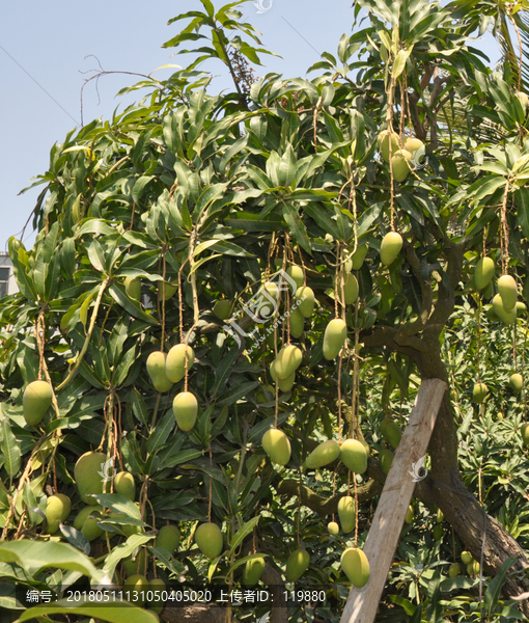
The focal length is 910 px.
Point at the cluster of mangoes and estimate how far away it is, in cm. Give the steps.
Position in the image: (399, 154)
Edges: (381, 132), (411, 169)
Span in pixels = √((411 − 381)² + (169 − 132)²) = 48 px
Real span ≈ 10.6 cm
Depth = focal length × real span / span in pixels = 910 × 10.6 / 48 = 201.0 cm
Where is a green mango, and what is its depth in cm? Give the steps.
Position in the image: (89, 476)
Edges: (87, 503), (92, 452)
Span in pixels = √((92 − 87)² + (503 − 452)²) = 51 px
Real span ≈ 10.7 cm
Depth = focal length × real span / span in pixels = 910 × 10.7 / 51 = 190.9 cm
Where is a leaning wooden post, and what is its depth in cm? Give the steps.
Position in the image: (394, 504)
Edges: (357, 622), (434, 379)
Span in pixels = √((434 − 357)² + (622 − 379)²) = 255 px
Real span ≈ 64.0 cm
Depth = focal length × real span / span in pixels = 910 × 64.0 / 255 = 228.4 cm
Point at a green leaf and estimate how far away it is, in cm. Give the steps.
Position in the image: (21, 269)
Edges: (11, 236), (30, 300)
Span in pixels = √((30 − 11)² + (300 − 236)²) = 67 px
Real span ≈ 15.0 cm
Depth = focal length × real span / span in pixels = 910 × 15.0 / 67 = 203.7 cm
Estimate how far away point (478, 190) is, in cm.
197.1
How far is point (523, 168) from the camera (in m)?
1.973
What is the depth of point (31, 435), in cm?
197.9
